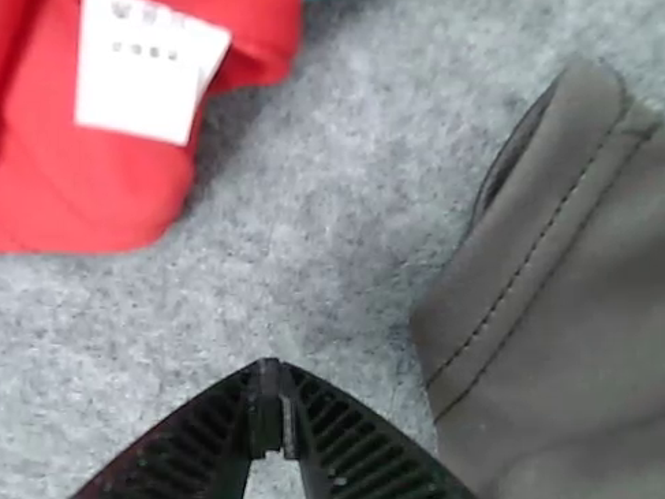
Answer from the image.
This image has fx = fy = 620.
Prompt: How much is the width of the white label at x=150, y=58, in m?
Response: 0.015 metres

